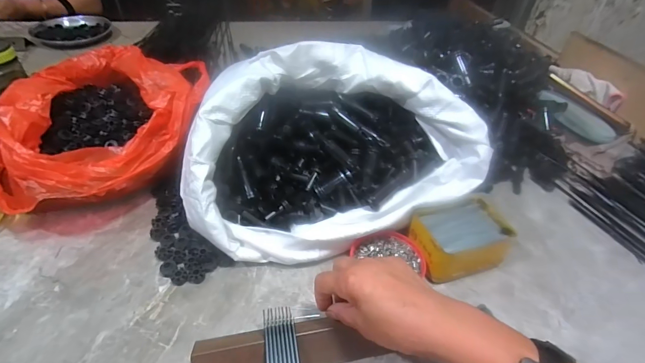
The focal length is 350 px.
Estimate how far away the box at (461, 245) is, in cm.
44.9
